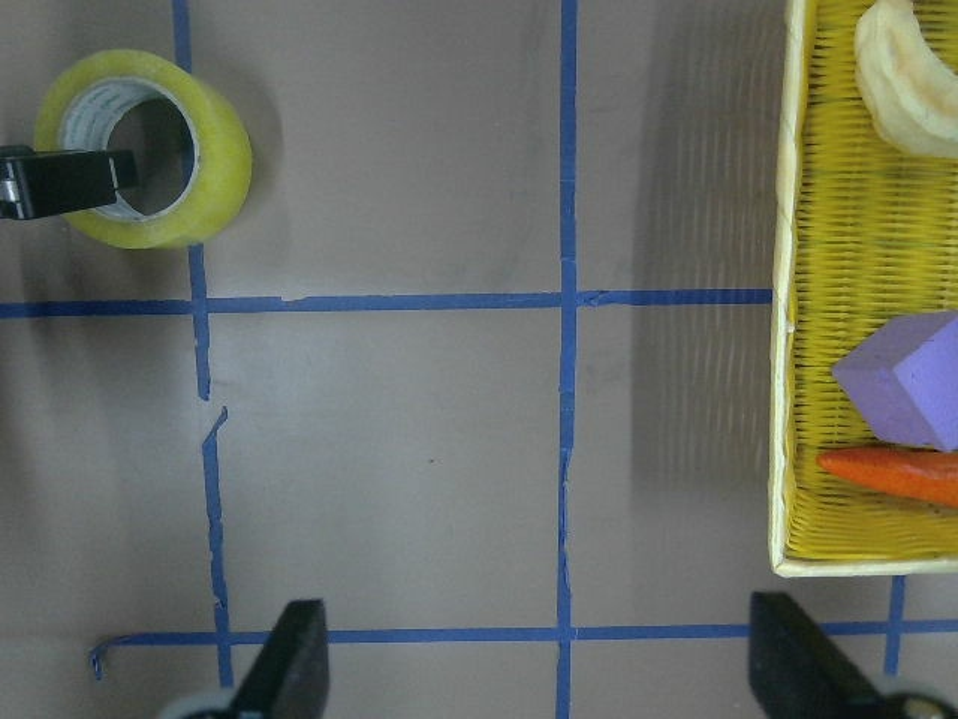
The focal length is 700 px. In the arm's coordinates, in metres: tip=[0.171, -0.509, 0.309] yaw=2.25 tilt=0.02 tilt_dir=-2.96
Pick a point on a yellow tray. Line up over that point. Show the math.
Yellow tray: at (865, 243)
Spot straight below the gripper: (500, 406)
Gap right in the picture ≈ 0.236 m
Gap up in the picture ≈ 0.103 m
Picture right, in the arm's axes = (cos(yaw), sin(yaw)) = (cos(2.25), sin(2.25)) = (-0.628, 0.778)
Picture up, in the arm's axes = (-sin(yaw), cos(yaw)) = (-0.778, -0.628)
Move = gap right * picture right + gap up * picture up = 0.236 * (-0.628, 0.778) + 0.103 * (-0.778, -0.628) = (-0.228, 0.119) m
New position = tip + move = (0.171, -0.509) + (-0.228, 0.119) = (-0.057, -0.390) m
Length of the move = sqrt((-0.228)^2 + 0.119^2) = 0.257 m
Lined up to begin with (within 0.02 m)? 0.257 >= 0.02, so no
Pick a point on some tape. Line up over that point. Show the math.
Tape: at (108, 83)
Spot straight below the gripper: (500, 406)
Gap right in the picture ≈ -0.221 m
Gap up in the picture ≈ 0.199 m
Picture right, in the arm's axes = (cos(yaw), sin(yaw)) = (cos(2.25), sin(2.25)) = (-0.628, 0.778)
Picture up, in the arm's axes = (-sin(yaw), cos(yaw)) = (-0.778, -0.628)
Move = gap right * picture right + gap up * picture up = -0.221 * (-0.628, 0.778) + 0.199 * (-0.778, -0.628) = (-0.016, -0.297) m
New position = tip + move = (0.171, -0.509) + (-0.016, -0.297) = (0.155, -0.806) m
Length of the move = sqrt((-0.016)^2 + (-0.297)^2) = 0.297 m
Lined up to begin with (within 0.02 m)? 0.297 >= 0.02, so no
